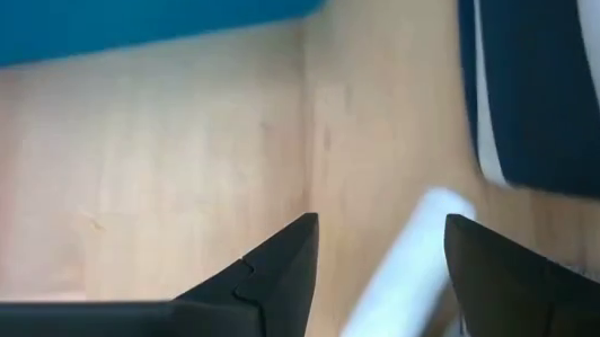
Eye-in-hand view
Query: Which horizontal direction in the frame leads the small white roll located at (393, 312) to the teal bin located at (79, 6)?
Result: Left.
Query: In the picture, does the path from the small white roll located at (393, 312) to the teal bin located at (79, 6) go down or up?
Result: Up.
